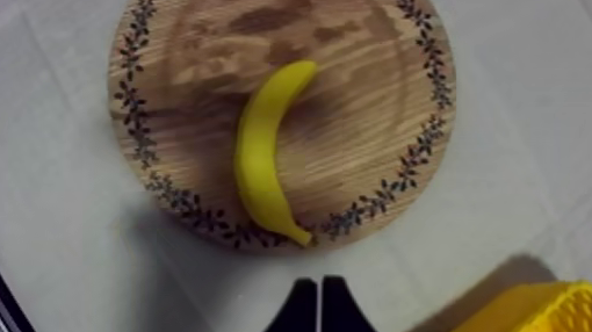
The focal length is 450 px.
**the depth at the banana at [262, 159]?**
The range from the camera to the banana at [262, 159] is 0.334 meters.

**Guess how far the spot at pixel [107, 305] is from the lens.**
Relative to the camera, the spot at pixel [107, 305] sits at a depth of 0.344 meters.

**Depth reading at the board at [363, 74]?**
The board at [363, 74] lies at roughly 0.386 meters from the camera.

